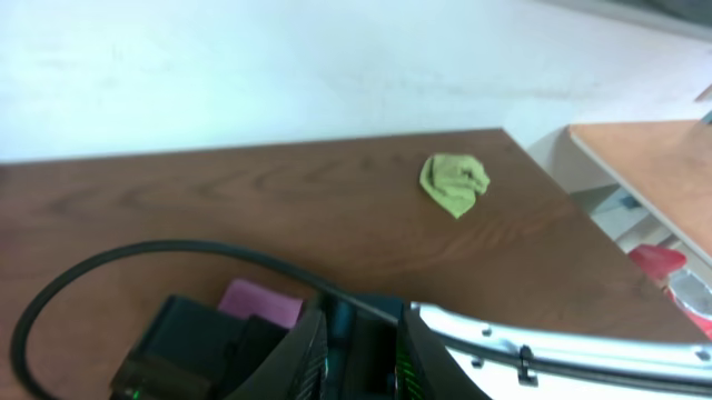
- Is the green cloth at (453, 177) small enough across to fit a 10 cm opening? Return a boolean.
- false
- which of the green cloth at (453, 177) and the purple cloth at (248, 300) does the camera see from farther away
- My answer is the green cloth.
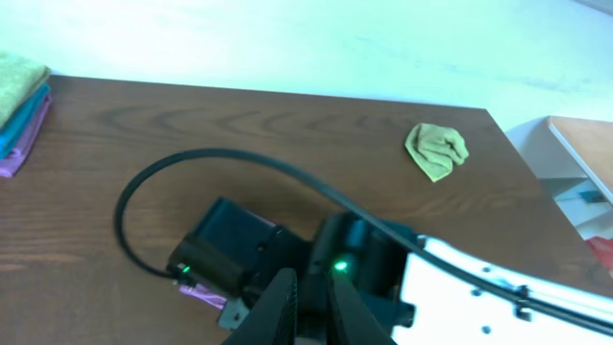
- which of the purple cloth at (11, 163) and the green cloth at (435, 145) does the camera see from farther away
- My answer is the green cloth.
